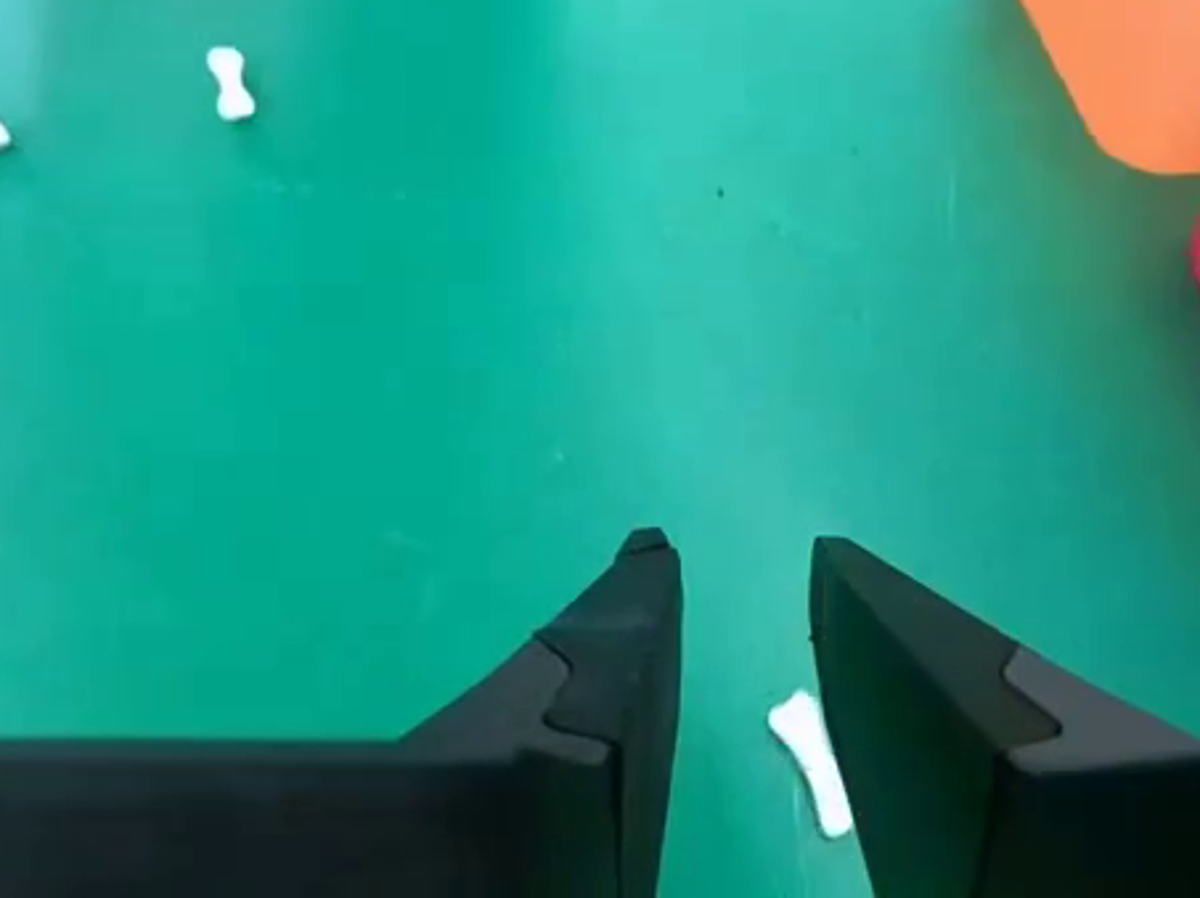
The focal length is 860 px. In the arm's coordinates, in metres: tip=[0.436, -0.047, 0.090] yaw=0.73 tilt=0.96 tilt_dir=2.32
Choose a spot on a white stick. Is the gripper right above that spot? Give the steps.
White stick: at (811, 764)
Where the gripper would land: (723, 731)
Error right in the picture ≈ 0.017 m
Error up in the picture ≈ -0.006 m
Picture right, in the arm's axes = (cos(yaw), sin(yaw)) = (cos(0.73), sin(0.73)) = (0.745, 0.667)
Picture up, in the arm's axes = (-sin(yaw), cos(yaw)) = (-0.667, 0.745)
Move = error right * picture right + error up * picture up = 0.017 * (0.745, 0.667) + (-0.006) * (-0.667, 0.745) = (0.017, 0.007) m
Goal = tip + move = (0.436, -0.047) + (0.017, 0.007) = (0.453, -0.040) m
Length of the move = sqrt(0.017^2 + 0.007^2) = 0.018 m
Lined up (within 0.02 m)? 0.018 < 0.02, so yes
